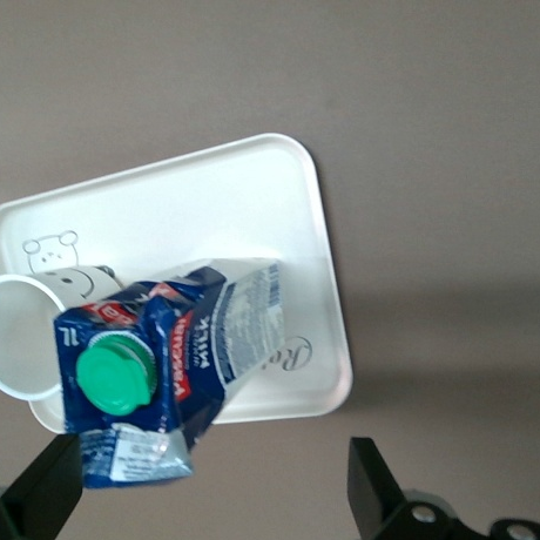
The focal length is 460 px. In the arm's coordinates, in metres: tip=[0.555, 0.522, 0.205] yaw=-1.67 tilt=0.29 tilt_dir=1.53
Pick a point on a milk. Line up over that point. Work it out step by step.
Milk: pixel (163, 370)
Spot straight below the gripper: (307, 325)
Error right in the image ~ -0.029 m
Error up in the image ~ 0.022 m (measured parallel to the ground, though from here the point appears below the landing spot)
Image right, in the arm's axes = (cos(yaw), sin(yaw)) = (cos(-1.67), sin(-1.67)) = (-0.099, -0.995)
Image up, in the arm's axes = (-sin(yaw), cos(yaw)) = (0.995, -0.099)
Move = error right * image right + error up * image up = -0.029 * (-0.099, -0.995) + 0.022 * (0.995, -0.099) = (0.025, 0.027) m
Target = tip + move = (0.555, 0.522) + (0.025, 0.027) = (0.580, 0.549) m
Length of the move = sqrt(0.025**2 + 0.027**2) = 0.037 m
Already lined up (within 0.02 m)? 0.037 >= 0.02, so no
